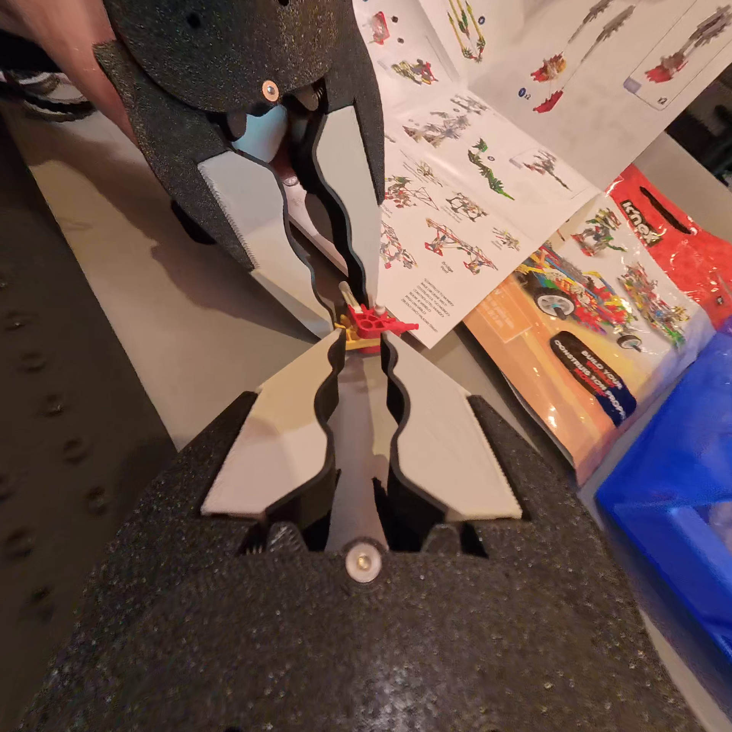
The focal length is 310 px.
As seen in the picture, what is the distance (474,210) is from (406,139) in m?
0.097

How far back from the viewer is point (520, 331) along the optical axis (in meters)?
0.202

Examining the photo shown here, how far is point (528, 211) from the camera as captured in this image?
253mm

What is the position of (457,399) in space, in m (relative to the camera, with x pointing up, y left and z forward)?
(-0.010, -0.028, 0.093)

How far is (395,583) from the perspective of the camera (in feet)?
0.160

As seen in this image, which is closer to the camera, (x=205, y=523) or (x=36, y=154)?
(x=205, y=523)

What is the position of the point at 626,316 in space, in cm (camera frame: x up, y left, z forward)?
(4.1, -21.3, 25.1)

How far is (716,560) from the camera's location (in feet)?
0.437

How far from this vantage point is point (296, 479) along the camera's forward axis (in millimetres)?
69

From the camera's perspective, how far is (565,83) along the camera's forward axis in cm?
28.9

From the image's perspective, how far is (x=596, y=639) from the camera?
43mm

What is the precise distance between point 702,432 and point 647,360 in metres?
0.078

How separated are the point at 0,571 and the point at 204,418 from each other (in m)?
0.078

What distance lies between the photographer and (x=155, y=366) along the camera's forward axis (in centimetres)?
15.8

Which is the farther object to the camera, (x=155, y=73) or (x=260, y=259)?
(x=260, y=259)

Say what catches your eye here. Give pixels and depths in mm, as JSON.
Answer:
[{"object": "assembly", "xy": [368, 323], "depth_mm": 164}]

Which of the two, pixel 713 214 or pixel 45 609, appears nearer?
pixel 45 609

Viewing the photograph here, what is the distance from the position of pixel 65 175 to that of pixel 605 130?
1.393 ft
